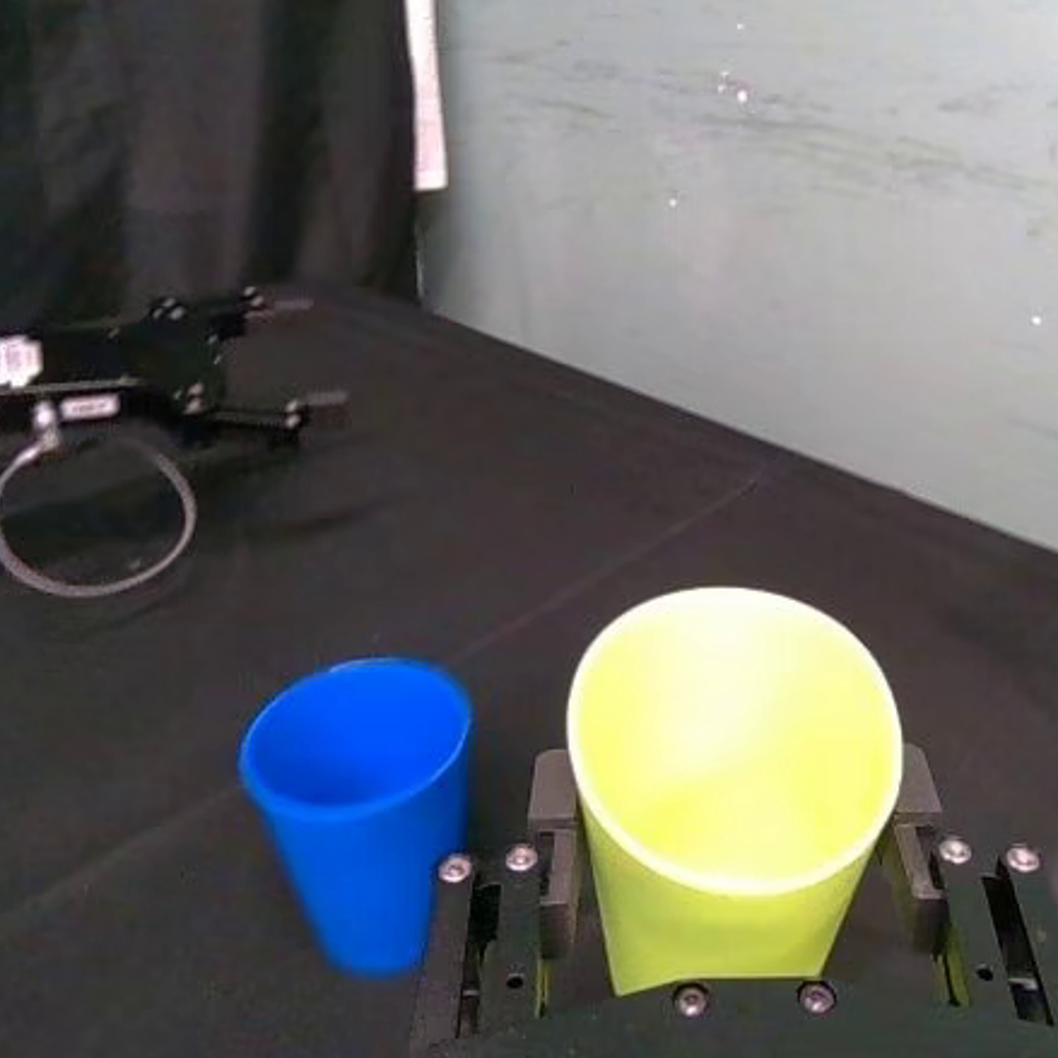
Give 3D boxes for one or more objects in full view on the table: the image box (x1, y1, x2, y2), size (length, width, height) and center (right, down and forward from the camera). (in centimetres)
1. blue cup: [239, 658, 472, 976]; [6.3, 6.3, 8.2]; [-4.7, 9.4, 30.8] cm

